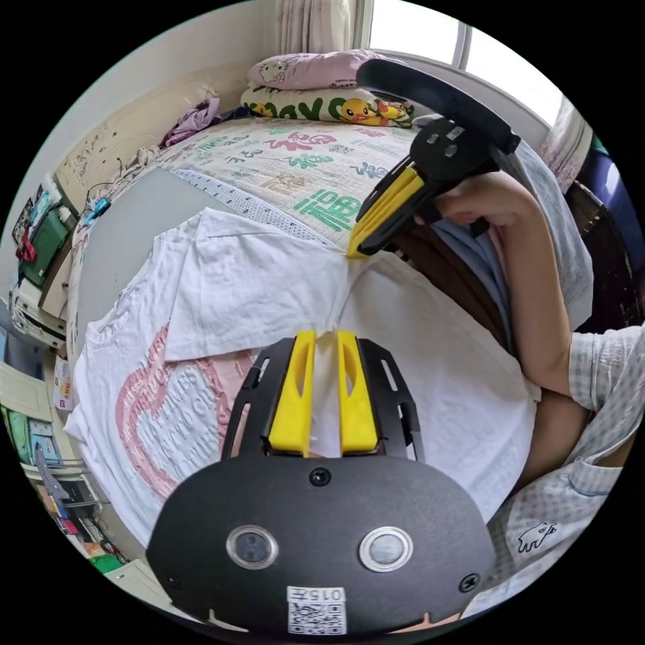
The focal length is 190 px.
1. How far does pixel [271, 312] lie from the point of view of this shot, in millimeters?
Roughly 207 mm
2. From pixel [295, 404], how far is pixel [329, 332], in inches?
Roughly 5.0 in
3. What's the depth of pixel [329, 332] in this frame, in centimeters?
Roughly 19.7 cm
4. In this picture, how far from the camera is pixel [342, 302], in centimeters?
Roughly 21.2 cm
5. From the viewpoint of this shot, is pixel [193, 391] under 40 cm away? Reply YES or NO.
YES
